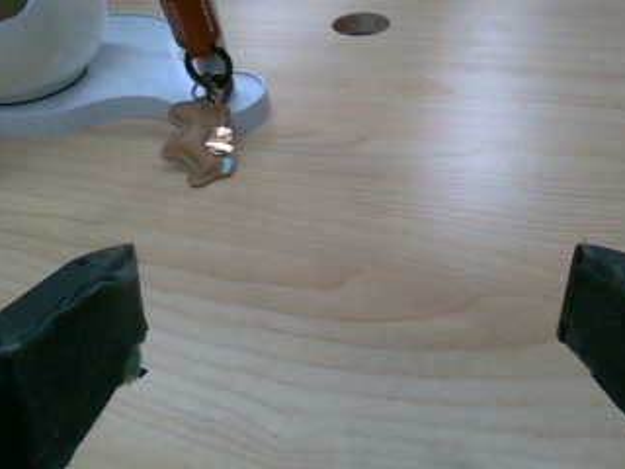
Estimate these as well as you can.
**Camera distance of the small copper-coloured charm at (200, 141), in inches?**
9.3

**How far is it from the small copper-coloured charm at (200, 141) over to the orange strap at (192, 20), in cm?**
6.1

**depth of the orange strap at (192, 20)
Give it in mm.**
215

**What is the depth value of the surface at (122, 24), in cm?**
36.5

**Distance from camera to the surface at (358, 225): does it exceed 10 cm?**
yes

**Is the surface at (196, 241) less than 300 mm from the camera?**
yes

